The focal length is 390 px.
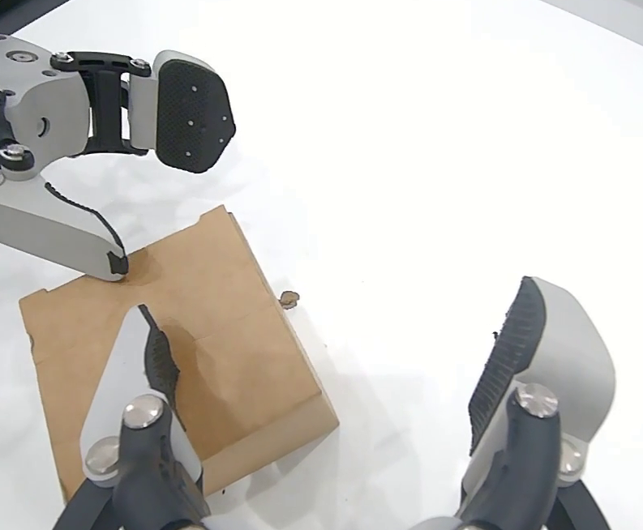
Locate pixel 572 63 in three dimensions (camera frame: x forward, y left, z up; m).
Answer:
(0.299, -0.200, 0.160)

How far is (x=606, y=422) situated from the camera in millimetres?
183

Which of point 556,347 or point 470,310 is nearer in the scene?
point 556,347

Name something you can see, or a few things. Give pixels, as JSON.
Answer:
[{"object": "tiny brown cardboard scrap", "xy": [288, 300]}]

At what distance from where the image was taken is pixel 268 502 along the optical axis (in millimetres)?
183

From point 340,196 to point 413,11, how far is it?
0.211 meters

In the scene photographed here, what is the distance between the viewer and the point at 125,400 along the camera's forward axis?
0.297 ft

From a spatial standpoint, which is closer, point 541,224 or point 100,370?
point 100,370

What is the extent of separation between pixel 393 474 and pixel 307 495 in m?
0.042

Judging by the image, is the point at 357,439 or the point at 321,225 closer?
the point at 357,439

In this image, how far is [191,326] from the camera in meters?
0.129

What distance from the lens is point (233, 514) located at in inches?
7.19

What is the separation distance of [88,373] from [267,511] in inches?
4.34

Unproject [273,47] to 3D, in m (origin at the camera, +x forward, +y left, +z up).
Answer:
(0.337, 0.043, 0.182)

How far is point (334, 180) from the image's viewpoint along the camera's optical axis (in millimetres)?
268

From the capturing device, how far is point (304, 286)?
0.234 metres

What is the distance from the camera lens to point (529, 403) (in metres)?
0.074

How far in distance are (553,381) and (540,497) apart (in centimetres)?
2.3
